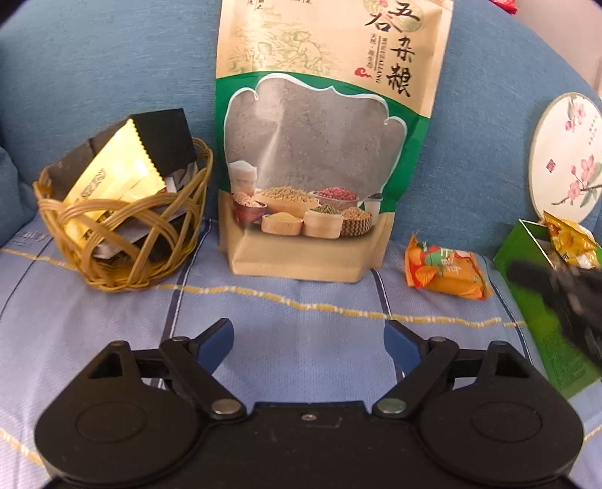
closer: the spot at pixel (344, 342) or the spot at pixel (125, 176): The spot at pixel (125, 176)
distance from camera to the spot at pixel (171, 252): 18.0 cm
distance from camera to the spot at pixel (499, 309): 23.9 cm
